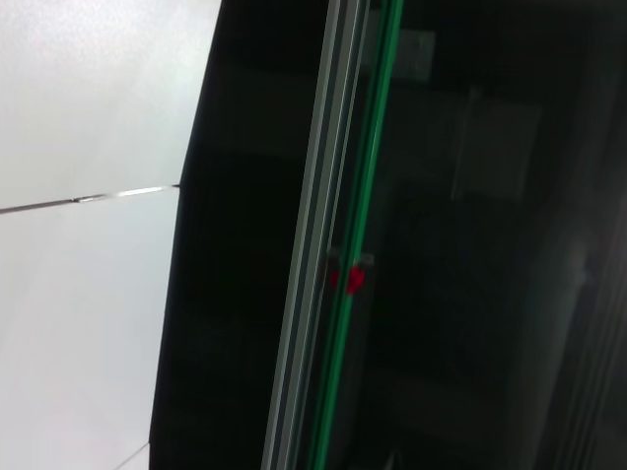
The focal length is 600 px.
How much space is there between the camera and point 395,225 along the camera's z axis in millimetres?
2073

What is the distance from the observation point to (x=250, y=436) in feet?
7.61

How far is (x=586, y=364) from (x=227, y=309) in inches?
49.08

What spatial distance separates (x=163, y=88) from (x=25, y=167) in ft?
0.71

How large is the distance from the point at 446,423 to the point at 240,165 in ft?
3.88

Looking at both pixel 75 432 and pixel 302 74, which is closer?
pixel 75 432

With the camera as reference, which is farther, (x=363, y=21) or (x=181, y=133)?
(x=363, y=21)

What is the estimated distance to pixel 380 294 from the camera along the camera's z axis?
7.028 ft

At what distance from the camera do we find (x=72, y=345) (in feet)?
2.18

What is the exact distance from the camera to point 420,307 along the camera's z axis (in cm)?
211.0

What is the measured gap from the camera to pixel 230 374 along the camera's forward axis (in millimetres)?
2298

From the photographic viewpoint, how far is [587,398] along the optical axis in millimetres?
2007

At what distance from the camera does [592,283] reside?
1.92 m

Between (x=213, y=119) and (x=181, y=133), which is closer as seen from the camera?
(x=181, y=133)

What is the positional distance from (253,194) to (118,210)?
1.43 m

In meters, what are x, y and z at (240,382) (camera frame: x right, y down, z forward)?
(-0.280, 0.565, 2.290)

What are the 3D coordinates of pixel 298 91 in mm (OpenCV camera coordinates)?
(-51, -480, 2005)
